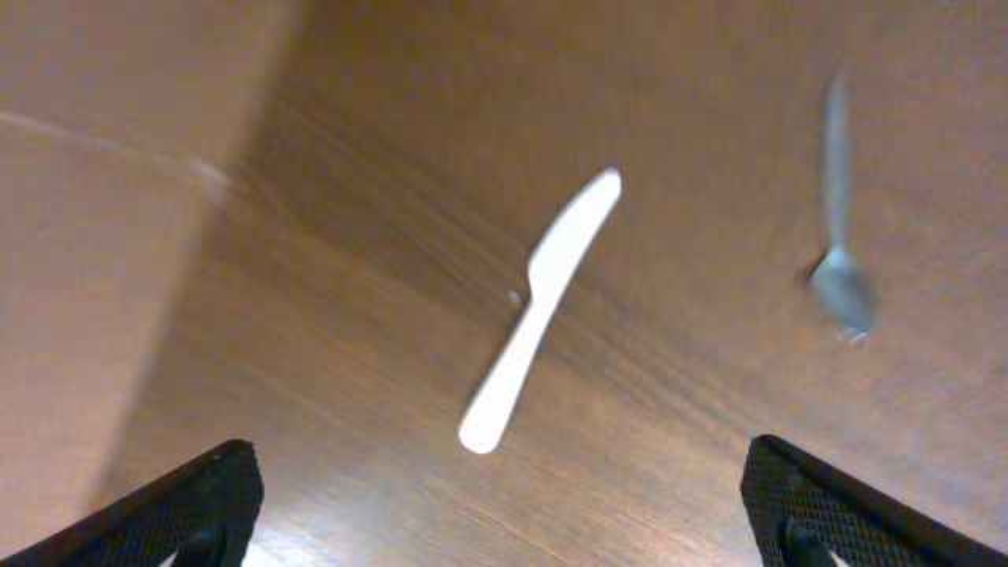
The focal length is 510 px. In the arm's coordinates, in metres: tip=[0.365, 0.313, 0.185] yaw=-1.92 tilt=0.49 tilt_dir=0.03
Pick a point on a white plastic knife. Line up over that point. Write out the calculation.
White plastic knife: pixel (561, 249)
Going straight down, the gripper lands at: (572, 345)
Offset right in the image: about -0.007 m
Offset up in the image: about 0.054 m
Image right, in the arm's axes = (cos(yaw), sin(yaw)) = (cos(-1.92), sin(-1.92)) = (-0.342, -0.940)
Image up, in the arm's axes = (-sin(yaw), cos(yaw)) = (0.940, -0.342)
Move = offset right * image right + offset up * image up = -0.007 * (-0.342, -0.940) + 0.054 * (0.940, -0.342) = (0.053, -0.012) m
Target = tip + move = (0.365, 0.313) + (0.053, -0.012) = (0.418, 0.301) m
Length of the move = sqrt(0.053^2 + (-0.012)^2) = 0.054 m
Lined up to begin with (within 0.02 m)? 0.054 >= 0.02, so no
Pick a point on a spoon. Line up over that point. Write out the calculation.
Spoon: pixel (838, 282)
Going straight down, the gripper lands at: (572, 345)
Offset right in the image: about 0.136 m
Offset up in the image: about 0.037 m
Image right, in the arm's axes = (cos(yaw), sin(yaw)) = (cos(-1.92), sin(-1.92)) = (-0.342, -0.940)
Image up, in the arm's axes = (-sin(yaw), cos(yaw)) = (0.940, -0.342)
Move = offset right * image right + offset up * image up = 0.136 * (-0.342, -0.940) + 0.037 * (0.940, -0.342) = (-0.012, -0.140) m
Target = tip + move = (0.365, 0.313) + (-0.012, -0.140) = (0.353, 0.173) m
Length of the move = sqrt((-0.012)^2 + (-0.140)^2) = 0.141 m
Lined up to begin with (within 0.02 m)? 0.141 >= 0.02, so no
